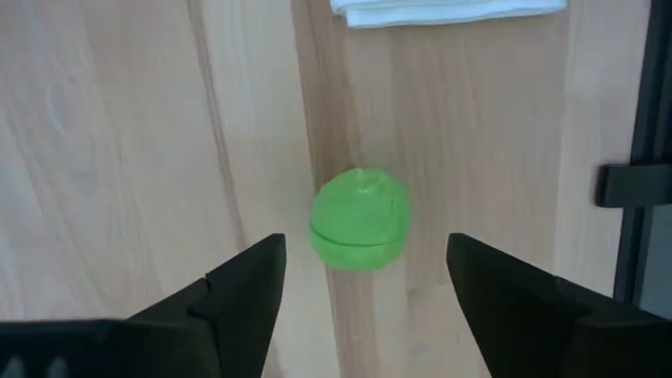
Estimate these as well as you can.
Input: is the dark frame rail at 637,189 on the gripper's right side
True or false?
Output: true
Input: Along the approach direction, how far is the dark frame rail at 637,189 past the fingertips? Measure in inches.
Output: 3.1 in
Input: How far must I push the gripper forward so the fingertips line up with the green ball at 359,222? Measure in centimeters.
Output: 3.6 cm
